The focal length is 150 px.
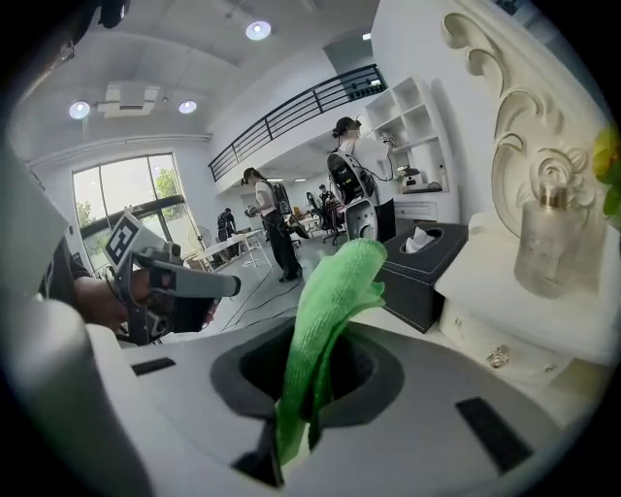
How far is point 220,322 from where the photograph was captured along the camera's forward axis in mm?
1532

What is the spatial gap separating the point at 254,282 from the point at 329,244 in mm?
1681

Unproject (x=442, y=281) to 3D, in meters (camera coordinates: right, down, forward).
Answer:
(0.143, 0.038, 0.123)

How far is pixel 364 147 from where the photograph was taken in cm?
107.0

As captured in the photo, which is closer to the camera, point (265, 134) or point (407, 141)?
point (407, 141)

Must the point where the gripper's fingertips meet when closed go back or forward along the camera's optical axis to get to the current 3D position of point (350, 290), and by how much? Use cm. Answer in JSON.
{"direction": "back", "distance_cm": 3.8}

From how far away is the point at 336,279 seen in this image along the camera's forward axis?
7.4 centimetres

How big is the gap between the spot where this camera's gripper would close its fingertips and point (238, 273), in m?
3.317

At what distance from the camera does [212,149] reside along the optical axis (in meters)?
4.050

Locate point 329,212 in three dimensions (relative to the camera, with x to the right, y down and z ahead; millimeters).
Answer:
(379, -653, 2809)

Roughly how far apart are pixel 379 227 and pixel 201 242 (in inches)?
197.44

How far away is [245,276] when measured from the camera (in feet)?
8.961

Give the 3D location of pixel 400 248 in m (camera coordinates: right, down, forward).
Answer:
(0.144, 0.004, 0.213)

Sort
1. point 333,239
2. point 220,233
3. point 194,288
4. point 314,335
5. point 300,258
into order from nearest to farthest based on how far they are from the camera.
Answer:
point 314,335 < point 194,288 < point 300,258 < point 333,239 < point 220,233

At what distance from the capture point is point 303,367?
71mm

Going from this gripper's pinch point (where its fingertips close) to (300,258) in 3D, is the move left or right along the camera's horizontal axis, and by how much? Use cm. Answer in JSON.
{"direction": "left", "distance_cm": 18.1}

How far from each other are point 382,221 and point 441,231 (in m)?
1.097

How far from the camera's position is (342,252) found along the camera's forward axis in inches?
3.34

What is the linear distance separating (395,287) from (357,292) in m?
0.154

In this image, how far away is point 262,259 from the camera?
11.038ft

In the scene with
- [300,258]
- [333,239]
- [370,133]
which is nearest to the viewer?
[370,133]

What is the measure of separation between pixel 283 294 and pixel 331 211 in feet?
5.896

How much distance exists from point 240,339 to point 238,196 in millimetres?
6076

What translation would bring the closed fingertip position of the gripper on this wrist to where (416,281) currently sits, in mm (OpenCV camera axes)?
(132, -11, 40)

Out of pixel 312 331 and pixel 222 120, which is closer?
pixel 312 331

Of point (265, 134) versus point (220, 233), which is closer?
point (265, 134)

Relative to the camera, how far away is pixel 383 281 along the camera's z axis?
0.664 ft
